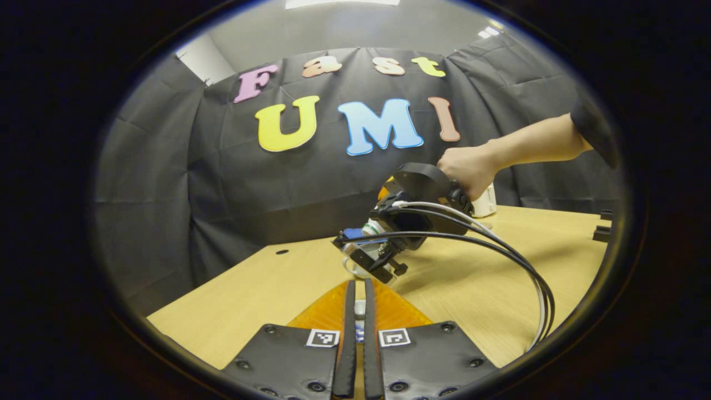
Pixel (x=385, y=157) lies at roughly 78.2 centimetres from the camera.
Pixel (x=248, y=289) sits 34.5 centimetres from the camera.
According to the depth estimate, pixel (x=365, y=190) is 78.5 centimetres from the camera.
